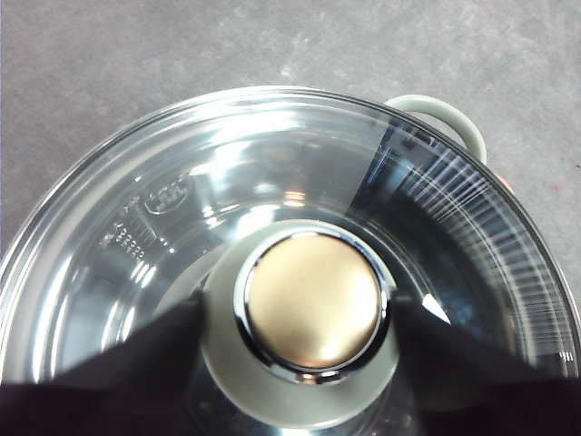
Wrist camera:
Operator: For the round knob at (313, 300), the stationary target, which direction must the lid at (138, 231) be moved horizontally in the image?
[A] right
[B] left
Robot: A
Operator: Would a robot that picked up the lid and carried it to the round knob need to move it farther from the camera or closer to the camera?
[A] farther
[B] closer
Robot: B
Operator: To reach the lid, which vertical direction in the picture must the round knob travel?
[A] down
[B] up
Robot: B
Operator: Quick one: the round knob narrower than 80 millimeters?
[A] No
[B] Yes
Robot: B
